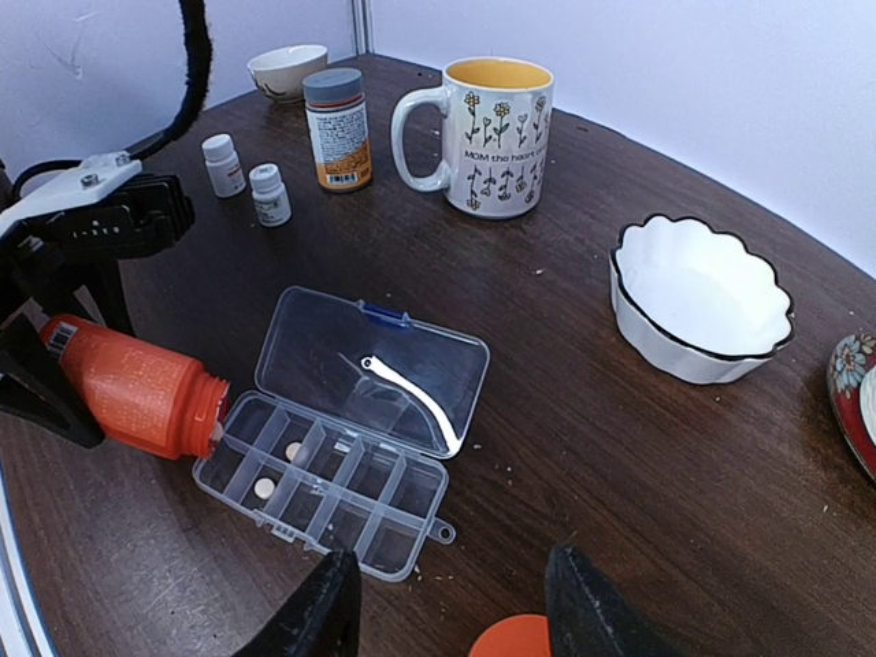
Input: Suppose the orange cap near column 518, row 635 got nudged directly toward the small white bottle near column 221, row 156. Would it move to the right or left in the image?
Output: left
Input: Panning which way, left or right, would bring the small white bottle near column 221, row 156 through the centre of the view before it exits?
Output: left
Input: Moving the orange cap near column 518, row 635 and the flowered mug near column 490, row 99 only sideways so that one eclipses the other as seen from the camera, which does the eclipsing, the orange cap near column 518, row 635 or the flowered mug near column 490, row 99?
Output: the orange cap
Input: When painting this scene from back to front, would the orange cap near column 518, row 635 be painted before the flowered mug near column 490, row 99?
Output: no
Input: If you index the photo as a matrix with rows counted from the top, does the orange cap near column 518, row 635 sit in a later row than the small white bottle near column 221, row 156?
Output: yes
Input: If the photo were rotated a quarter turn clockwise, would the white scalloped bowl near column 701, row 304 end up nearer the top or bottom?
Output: bottom
